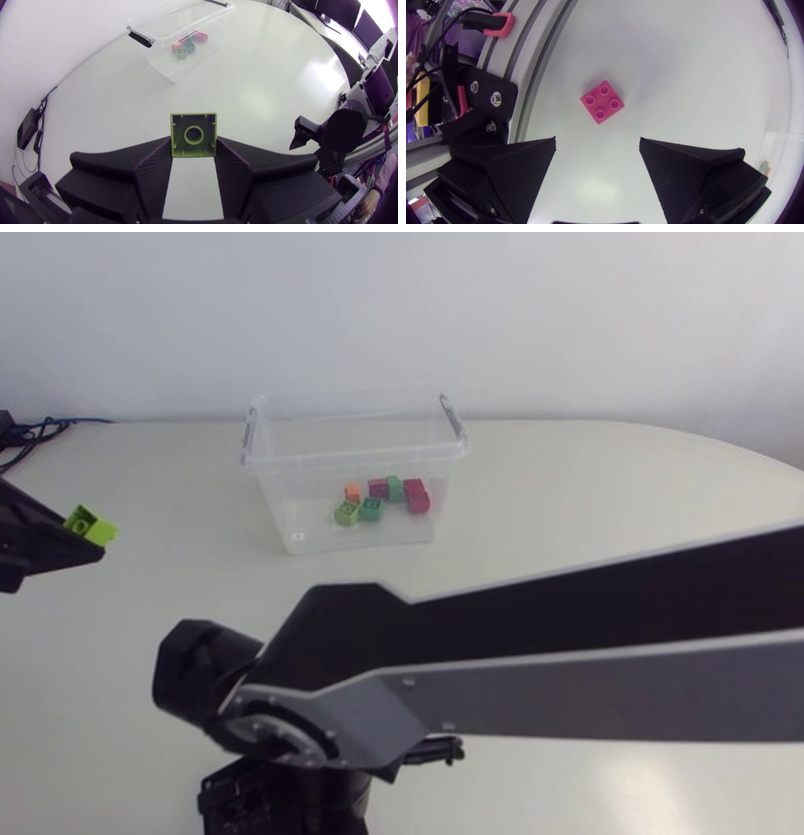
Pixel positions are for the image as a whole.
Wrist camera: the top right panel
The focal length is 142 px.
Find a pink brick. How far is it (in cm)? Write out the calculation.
Position in the image: (602, 101)
Opposite edges: (592, 88), (611, 115)
Size in pixels = sqrt((611 - 592)^2 + (115 - 88)^2) = 33 px
Physical size ≈ 3.2 cm
Distance = focal length * physical size / size in pixels = 142 * 3.2 / 33 = 13.8 cm
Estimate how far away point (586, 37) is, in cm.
15.1
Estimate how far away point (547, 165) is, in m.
0.090
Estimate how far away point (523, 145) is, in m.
0.066
